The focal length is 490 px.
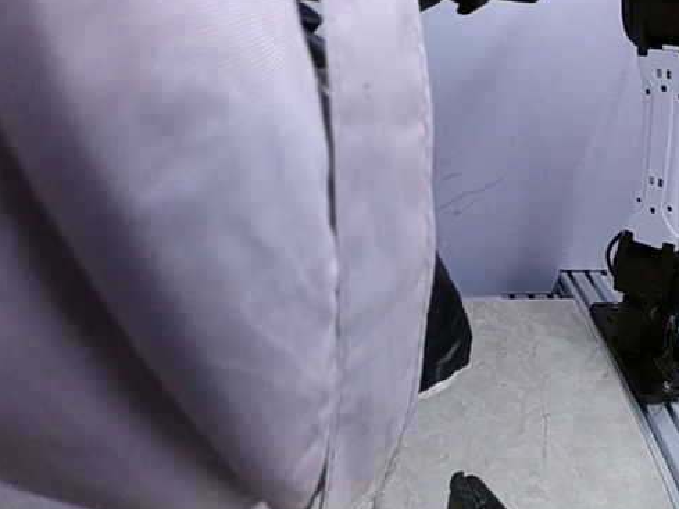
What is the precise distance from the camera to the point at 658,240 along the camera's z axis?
42.5 cm

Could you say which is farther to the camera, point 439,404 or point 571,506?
point 439,404

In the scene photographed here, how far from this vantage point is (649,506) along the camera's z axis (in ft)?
1.015

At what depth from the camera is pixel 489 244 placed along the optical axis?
2.366ft

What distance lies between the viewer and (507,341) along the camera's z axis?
55.7 cm

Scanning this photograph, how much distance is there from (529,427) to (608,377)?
129 mm

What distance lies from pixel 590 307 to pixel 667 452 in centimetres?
26.9

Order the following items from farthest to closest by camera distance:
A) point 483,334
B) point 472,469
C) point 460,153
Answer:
point 460,153, point 483,334, point 472,469

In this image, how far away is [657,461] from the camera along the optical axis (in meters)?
0.351

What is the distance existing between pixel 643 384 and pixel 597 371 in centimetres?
5.9

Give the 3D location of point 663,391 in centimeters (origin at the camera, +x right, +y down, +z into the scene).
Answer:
(33.8, 14.2, 42.1)

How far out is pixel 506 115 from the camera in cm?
64.3

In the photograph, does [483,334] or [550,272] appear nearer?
[483,334]

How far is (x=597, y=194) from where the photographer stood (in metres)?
0.670

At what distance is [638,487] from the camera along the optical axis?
0.330 metres

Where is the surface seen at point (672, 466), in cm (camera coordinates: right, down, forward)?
(30.0, 18.9, 34.1)

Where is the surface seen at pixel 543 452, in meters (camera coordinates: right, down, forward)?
(0.183, 0.176, 0.387)

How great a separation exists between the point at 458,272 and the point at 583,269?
0.684 ft

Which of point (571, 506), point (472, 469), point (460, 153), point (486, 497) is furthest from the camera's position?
point (460, 153)

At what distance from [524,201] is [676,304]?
0.962 feet

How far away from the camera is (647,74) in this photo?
1.248ft

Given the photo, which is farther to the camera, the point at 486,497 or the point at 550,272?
the point at 550,272

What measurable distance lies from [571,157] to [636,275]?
259 mm
